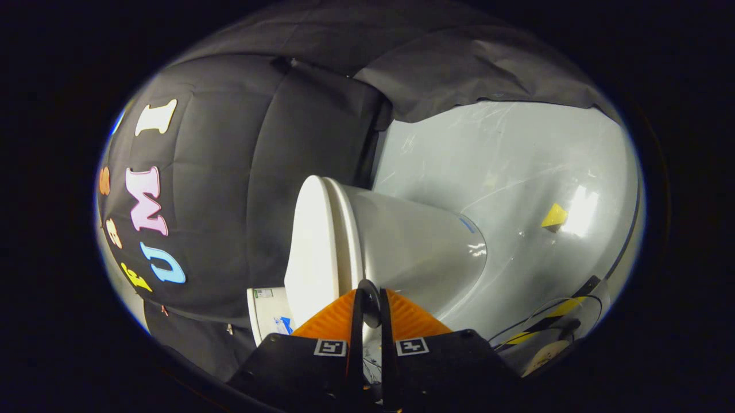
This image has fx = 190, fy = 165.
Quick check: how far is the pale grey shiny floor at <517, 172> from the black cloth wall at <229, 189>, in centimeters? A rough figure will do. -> Around 90 cm
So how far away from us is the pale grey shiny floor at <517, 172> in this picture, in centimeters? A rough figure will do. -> Around 33 cm
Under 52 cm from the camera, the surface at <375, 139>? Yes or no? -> No
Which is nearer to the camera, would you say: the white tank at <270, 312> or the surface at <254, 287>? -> The white tank at <270, 312>
